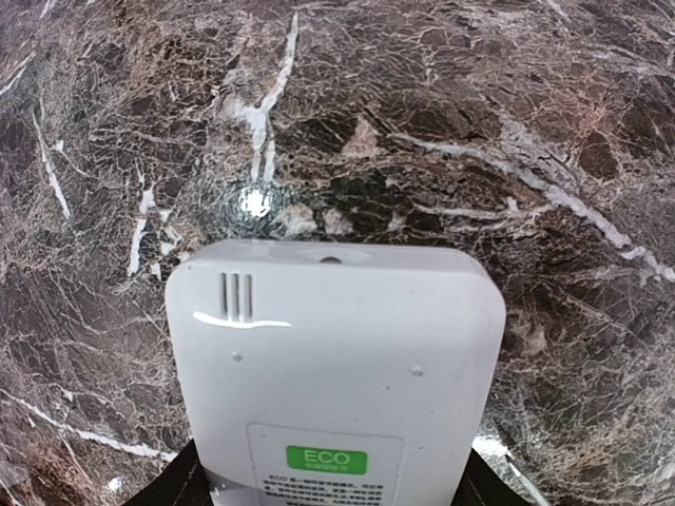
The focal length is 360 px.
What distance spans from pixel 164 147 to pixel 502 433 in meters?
0.174

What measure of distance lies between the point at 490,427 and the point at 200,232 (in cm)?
13.0

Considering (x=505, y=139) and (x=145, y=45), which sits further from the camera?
(x=145, y=45)

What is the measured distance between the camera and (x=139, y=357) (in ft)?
0.470

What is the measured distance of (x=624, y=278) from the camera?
9.8cm

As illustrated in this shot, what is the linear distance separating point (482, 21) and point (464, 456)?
136 mm

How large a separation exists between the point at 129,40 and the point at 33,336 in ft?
0.583

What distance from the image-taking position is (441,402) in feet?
0.175

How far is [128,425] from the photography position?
14.9 centimetres

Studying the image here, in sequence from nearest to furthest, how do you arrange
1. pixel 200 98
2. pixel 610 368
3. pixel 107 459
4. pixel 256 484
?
pixel 256 484, pixel 610 368, pixel 200 98, pixel 107 459

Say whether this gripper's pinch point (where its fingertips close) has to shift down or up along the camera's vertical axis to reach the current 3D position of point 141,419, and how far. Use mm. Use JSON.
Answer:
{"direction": "down", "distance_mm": 28}

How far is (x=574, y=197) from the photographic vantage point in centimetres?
10.2

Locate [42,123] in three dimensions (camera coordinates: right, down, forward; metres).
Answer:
(-0.167, -0.076, 0.157)

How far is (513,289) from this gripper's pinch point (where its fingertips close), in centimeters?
7.5

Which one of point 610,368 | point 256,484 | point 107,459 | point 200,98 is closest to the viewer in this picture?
point 256,484

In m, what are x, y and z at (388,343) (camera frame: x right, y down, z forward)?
(0.009, 0.013, 0.052)

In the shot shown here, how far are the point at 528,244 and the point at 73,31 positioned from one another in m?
0.259

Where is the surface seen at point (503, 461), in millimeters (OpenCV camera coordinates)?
(41, 48, 67)

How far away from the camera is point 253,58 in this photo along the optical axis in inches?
4.93

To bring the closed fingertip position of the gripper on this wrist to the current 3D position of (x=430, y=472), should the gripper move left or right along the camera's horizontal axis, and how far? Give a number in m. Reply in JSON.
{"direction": "right", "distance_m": 0.019}

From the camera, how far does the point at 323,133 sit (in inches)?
4.74

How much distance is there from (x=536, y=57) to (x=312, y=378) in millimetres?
128

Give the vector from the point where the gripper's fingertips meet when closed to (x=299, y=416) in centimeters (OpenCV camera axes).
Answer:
(-0.5, -2.4, -3.7)

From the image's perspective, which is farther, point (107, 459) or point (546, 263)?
point (107, 459)

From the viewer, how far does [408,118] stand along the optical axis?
0.373 ft

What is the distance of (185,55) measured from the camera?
132 millimetres

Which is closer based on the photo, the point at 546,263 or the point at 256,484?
the point at 256,484
